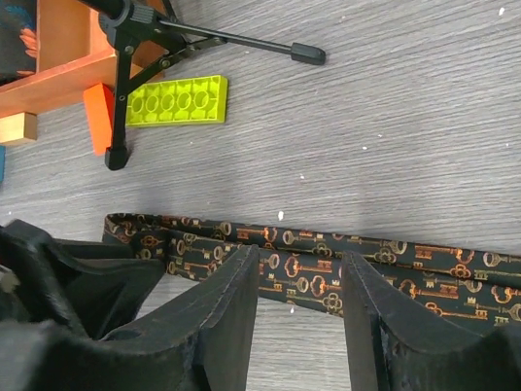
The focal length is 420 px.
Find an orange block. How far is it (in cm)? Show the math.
Pixel: (98, 95)
Edges: (95, 85), (108, 147)
Size in pixels = sqrt((108 - 95)**2 + (147 - 85)**2) = 63 px
True size ~ 5.2 cm
Depth = focal length * true size / size in pixels = 420 * 5.2 / 63 = 34.7 cm
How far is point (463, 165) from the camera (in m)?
0.230
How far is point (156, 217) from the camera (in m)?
0.325
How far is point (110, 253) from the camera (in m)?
0.282
